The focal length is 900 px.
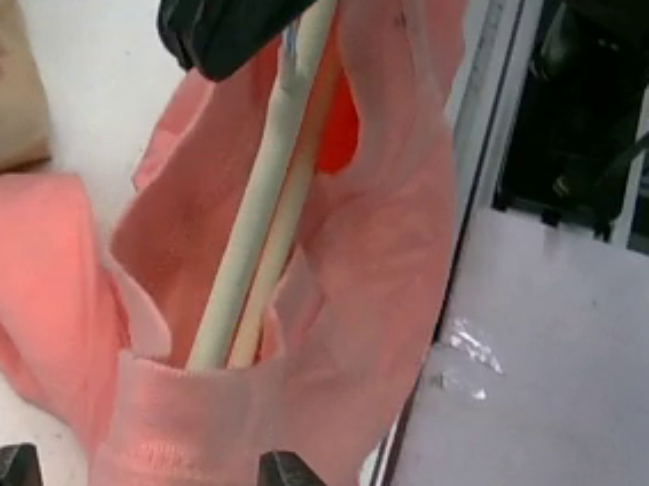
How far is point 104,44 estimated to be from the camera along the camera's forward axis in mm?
590

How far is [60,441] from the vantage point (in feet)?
1.53

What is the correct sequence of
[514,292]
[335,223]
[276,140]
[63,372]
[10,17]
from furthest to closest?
[10,17] > [514,292] > [63,372] > [335,223] > [276,140]

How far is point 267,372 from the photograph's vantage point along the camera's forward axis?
0.18 metres

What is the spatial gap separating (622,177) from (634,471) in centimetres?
17.5

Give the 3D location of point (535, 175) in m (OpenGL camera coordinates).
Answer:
(0.121, 0.038, -0.564)

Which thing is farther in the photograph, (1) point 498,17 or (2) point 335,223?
(1) point 498,17

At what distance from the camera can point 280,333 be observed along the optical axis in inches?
7.52

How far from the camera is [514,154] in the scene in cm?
57.0

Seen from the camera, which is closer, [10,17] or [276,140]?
[276,140]

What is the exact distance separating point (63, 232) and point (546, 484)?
11.23 inches

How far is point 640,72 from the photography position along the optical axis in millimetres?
562

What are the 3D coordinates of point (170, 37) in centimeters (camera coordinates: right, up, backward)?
(-2.6, 3.4, -15.4)

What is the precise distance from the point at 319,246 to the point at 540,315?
312 millimetres

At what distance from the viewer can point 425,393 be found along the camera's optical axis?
49.8cm

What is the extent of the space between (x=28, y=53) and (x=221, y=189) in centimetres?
41.4

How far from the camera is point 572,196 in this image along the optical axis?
1.835ft

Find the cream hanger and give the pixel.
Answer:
[253,246]
